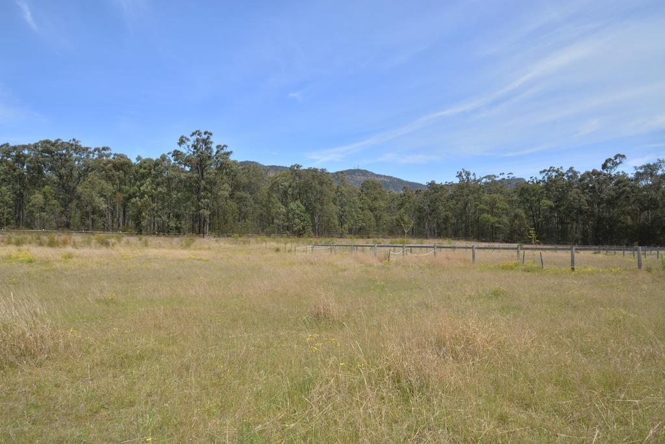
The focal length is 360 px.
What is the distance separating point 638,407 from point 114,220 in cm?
8581

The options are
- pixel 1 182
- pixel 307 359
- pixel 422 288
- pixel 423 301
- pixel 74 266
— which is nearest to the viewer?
pixel 307 359

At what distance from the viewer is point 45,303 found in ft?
26.2

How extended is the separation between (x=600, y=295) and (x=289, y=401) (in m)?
9.89

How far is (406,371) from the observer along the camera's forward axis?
414 cm

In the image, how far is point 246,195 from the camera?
240ft

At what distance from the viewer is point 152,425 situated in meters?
3.47

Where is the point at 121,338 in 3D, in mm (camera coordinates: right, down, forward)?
(-3626, 1994, 6199)

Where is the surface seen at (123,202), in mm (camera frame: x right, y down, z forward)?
(-40369, -3767, 69875)

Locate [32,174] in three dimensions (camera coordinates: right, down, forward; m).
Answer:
(-57.17, -9.04, 68.94)

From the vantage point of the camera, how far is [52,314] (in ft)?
25.4

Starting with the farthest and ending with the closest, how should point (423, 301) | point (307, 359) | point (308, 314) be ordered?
point (423, 301) > point (308, 314) > point (307, 359)

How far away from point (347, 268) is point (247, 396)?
13.6 m

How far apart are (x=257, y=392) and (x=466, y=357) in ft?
8.99

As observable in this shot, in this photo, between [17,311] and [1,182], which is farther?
[1,182]

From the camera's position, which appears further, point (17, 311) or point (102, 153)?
point (102, 153)

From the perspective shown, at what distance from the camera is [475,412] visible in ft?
11.3

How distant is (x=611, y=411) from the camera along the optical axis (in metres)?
3.53

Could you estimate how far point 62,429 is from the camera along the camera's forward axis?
341 cm

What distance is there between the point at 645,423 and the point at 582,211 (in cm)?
7406

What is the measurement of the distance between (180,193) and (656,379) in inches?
2641

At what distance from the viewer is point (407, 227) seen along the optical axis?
79.0 meters
